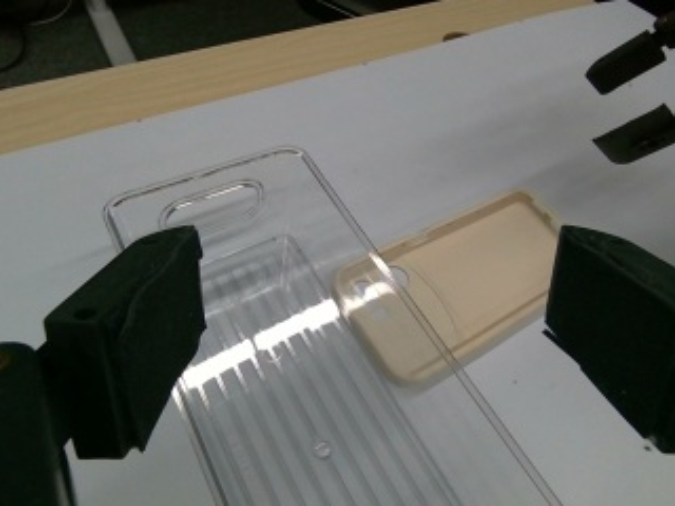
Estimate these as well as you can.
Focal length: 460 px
[request] What's the camera-distance offset of pixel (498, 64) beyond pixel (406, 239)?
[reply] 13 cm
[request] How far is pixel (473, 114) from me, looking through this camera?
[reply] 39 cm
[request] Distance of pixel (378, 93) from the lens?
[reply] 39 cm
[request] Please report the distance between the lens and pixel (589, 159).
[reply] 37 cm
[request] Is pixel (437, 391) further away from the camera than pixel (233, 218)? Answer yes or no.
[reply] no
